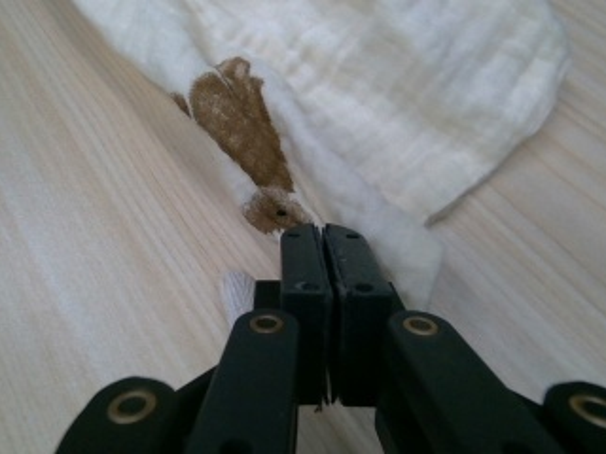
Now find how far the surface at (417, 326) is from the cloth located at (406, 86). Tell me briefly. Somewhere around 7.9 centimeters.
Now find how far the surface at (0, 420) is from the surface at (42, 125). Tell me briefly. Somewhere around 9.2 centimeters.
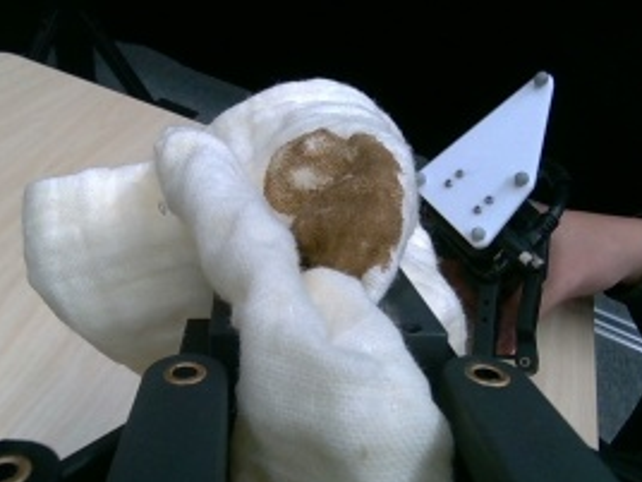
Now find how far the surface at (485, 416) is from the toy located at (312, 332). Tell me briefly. Somewhere around 2.4 centimeters.
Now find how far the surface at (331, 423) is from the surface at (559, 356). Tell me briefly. Somewhere around 35.7 centimeters.
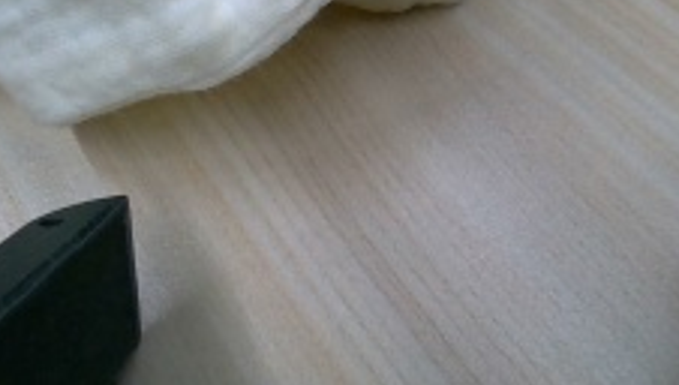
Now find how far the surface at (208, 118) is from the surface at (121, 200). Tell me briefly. Somewhere around 4.1 centimeters.
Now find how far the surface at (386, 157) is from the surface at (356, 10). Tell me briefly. Somewhere around 3.3 centimeters.
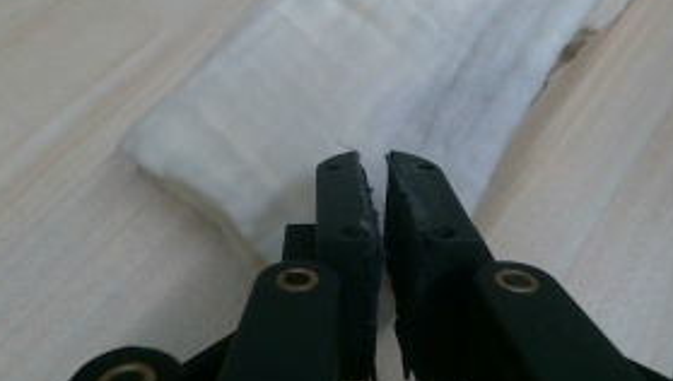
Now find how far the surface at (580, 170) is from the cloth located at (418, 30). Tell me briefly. Somewhere around 5.7 centimeters.
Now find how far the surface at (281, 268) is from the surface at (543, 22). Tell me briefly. Somewhere around 10.8 centimeters.
